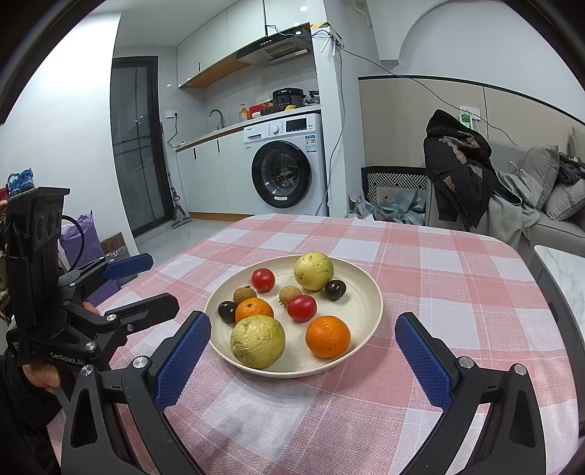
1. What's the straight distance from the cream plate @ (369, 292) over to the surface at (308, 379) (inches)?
approx. 4.8 inches
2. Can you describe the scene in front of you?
A round plate holding assorted fruits and vegetables sits on a table with a pink and white checked cloth, with gripper fingers with blue pads at the edges of the view. Another robot gripper is on the left, near a person's hand. Behind the table are a kitchen counter with a white front-loading washing machine, a chair with a dark jacket on it, and a grey sofa.
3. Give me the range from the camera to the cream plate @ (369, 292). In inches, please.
approx. 9.7 inches
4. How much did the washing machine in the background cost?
I can't tell its price from the photo.
